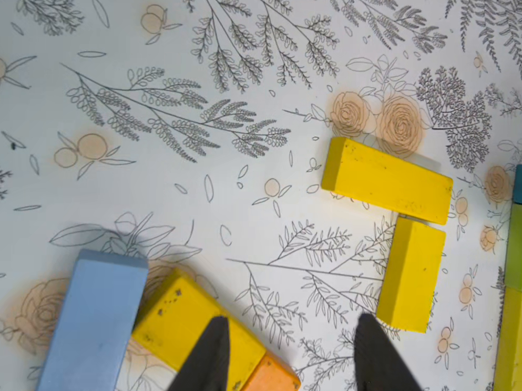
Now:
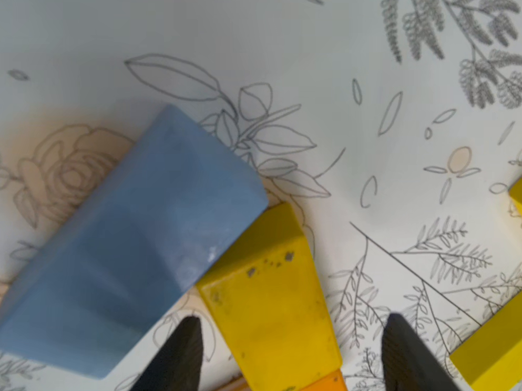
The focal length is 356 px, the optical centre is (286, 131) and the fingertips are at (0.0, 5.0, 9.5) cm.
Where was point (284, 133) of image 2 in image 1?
[152, 230]
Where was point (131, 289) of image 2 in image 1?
[95, 362]
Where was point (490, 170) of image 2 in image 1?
[298, 182]
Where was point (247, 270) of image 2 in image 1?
[157, 312]
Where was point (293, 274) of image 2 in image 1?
[187, 301]
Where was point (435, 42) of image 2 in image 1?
[209, 142]
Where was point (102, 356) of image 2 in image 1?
out of view
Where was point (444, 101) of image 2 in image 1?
[237, 164]
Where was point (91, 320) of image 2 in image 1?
[79, 387]
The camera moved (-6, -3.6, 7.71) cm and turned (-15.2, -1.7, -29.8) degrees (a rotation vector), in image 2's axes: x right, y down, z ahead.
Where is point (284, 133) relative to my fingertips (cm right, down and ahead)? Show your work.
In image 1: (152, 230)
Lens distortion: small
Without the rotation = (152, 230) rotated by (15.2, 1.7, 29.8) degrees = (158, 62)
Parallax in x = 158 - 284 = -126 px
Pixels from centre = 158 - 286 = -128 px
Depth = (focal length · move right - pixels from centre · move ahead) / parallax = (356 · (-6) - (-128) · 7.71) / (-126) = (-2136 - (-986.88)) / (-126) = -1149.12 / (-126) = 9.1 cm
Right of the camera = (x - centre x) · depth / focal length = (284 - 286) · 9.1 / 356 = -0.1 cm
Down from the camera = (y - centre y) · depth / focal length = (133 - 131) · 9.1 / 356 = 0.1 cm
From the fingertips = (right, down, depth) - fingertips = (-0.1, 0.1, 9.1) - (0.0, 5.0, 9.5) = (-0.1, -4.9, -0.4) cm
Between the fingers? no
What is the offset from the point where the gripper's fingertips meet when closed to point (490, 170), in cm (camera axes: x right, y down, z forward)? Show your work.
In image 1: (298, 182)
Lens distortion: small
Without the rotation = (298, 182) rotated by (15.2, 1.7, 29.8) degrees = (305, 93)
Parallax in x = 305 - 490 = -185 px
Pixels from centre = 305 - 286 = 19 px
Depth = (focal length · move right - pixels from centre · move ahead) / parallax = (356 · (-6) - 19 · 7.71) / (-185) = (-2136 - 146.49) / (-185) = -2282.49 / (-185) = 12.3 cm
Right of the camera = (x - centre x) · depth / focal length = (490 - 286) · 12.3 / 356 = 7.0 cm
Down from the camera = (y - centre y) · depth / focal length = (170 - 131) · 12.3 / 356 = 1.3 cm
From the fingertips = (right, down, depth) - fingertips = (7.0, 1.3, 12.3) - (0.0, 5.0, 9.5) = (7.0, -3.7, 2.8) cm
Between the fingers? no
